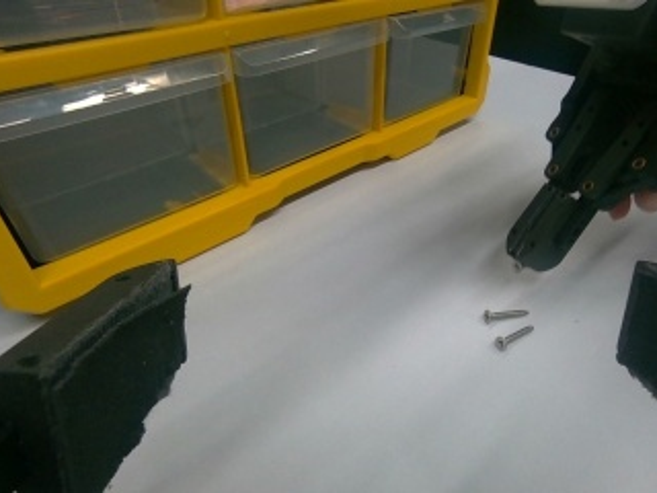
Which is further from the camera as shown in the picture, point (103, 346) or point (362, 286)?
point (362, 286)

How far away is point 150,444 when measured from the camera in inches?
7.01

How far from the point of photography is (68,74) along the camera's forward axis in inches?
7.46

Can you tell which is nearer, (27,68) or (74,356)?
(74,356)

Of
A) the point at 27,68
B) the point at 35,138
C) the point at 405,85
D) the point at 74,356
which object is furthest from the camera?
the point at 405,85

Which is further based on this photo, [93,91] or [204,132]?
[204,132]

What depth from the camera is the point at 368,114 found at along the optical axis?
33.3 cm

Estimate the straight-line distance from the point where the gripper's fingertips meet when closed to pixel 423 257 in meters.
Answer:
0.15

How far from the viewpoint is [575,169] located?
8.38 inches

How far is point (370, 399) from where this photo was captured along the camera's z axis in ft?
0.62

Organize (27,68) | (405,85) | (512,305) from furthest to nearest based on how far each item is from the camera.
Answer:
(405,85), (512,305), (27,68)

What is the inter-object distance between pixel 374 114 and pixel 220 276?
17.1 centimetres

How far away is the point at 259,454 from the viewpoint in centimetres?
17.3

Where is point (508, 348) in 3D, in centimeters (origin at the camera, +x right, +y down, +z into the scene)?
(8.6, 4.9, 20.7)

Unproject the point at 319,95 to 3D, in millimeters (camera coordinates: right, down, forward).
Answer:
(-6, -100, 295)

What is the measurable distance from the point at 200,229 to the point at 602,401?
22.1 cm

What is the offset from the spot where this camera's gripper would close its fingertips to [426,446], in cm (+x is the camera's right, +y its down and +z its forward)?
(2.0, 7.1, 5.9)

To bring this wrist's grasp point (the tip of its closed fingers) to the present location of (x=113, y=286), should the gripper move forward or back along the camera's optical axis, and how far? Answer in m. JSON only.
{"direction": "back", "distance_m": 0.027}

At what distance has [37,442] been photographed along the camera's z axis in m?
0.06

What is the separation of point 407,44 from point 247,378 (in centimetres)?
25.9

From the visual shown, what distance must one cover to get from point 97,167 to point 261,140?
0.308ft

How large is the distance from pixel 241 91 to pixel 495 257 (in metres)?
0.17

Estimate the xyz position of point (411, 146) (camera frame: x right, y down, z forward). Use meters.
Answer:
(0.069, -0.082, 0.364)

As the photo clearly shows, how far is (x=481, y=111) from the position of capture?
0.43 metres

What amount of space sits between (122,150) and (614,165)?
9.21 inches

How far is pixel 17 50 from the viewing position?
0.596 feet

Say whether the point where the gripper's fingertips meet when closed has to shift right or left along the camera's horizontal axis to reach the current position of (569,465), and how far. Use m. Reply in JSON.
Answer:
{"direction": "right", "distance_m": 0.074}
